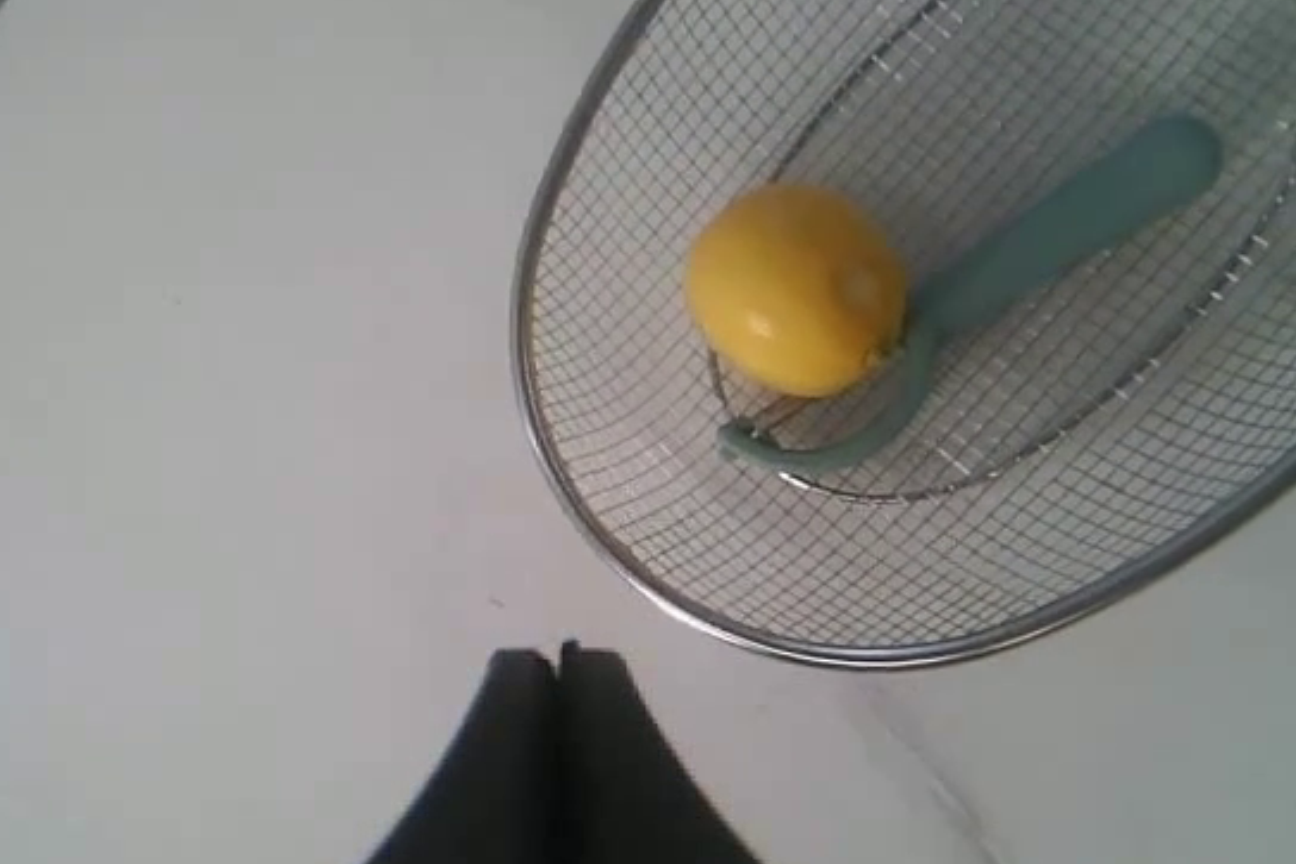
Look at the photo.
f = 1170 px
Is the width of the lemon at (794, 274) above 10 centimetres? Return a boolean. False
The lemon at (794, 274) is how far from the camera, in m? Around 0.317 metres
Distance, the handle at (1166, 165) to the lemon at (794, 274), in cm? Around 10.7 centimetres
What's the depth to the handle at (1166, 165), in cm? Around 32.4 centimetres
